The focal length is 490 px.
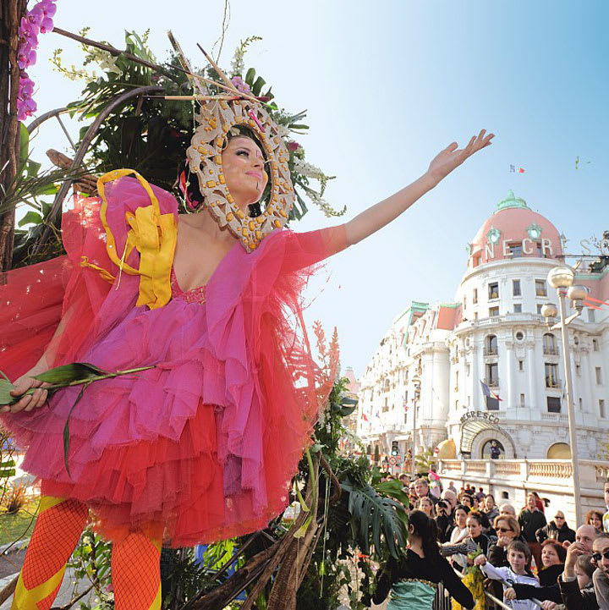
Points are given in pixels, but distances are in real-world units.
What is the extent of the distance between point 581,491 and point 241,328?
15634 mm

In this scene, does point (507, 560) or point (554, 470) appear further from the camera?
point (554, 470)

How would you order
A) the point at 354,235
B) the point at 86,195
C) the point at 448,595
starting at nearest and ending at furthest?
1. the point at 354,235
2. the point at 86,195
3. the point at 448,595

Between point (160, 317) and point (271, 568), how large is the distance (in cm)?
126

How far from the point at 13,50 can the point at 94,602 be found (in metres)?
3.72

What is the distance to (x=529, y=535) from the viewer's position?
766 centimetres

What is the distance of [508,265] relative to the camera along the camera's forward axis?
36.0m

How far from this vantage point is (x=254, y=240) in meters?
1.97

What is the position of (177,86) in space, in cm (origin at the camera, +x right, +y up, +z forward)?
(-68, 116, 262)

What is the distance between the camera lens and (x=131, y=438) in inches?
51.2

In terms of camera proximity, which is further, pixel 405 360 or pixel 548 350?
pixel 405 360

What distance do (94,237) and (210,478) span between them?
0.95 m

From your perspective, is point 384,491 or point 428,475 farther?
point 428,475

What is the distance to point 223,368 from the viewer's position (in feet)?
4.85

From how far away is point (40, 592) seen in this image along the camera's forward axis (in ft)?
4.74

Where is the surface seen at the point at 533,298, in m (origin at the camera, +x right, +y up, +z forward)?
(16.18, 0.48, 34.91)

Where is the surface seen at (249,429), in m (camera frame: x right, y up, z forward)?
(-0.16, -0.36, 1.43)

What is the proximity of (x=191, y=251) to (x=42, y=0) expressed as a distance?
3.61 feet

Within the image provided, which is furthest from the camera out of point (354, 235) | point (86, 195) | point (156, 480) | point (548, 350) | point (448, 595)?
point (548, 350)

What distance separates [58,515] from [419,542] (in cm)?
344

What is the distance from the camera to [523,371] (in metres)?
33.7

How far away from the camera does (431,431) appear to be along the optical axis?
130ft

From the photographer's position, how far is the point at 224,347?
1502mm
